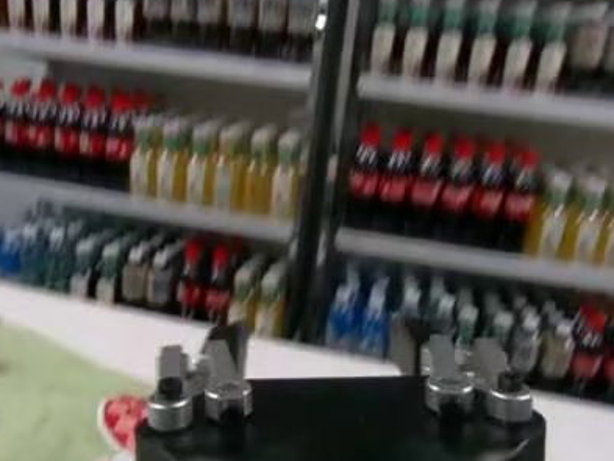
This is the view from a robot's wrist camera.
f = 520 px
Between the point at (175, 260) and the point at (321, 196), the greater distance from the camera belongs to the point at (175, 260).
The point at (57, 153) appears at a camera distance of 132 centimetres.
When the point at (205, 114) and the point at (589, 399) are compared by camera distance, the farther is the point at (205, 114).
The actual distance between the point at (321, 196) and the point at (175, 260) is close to 47 centimetres.
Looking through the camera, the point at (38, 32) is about 129 centimetres away.
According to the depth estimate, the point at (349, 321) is 125 centimetres from the camera.
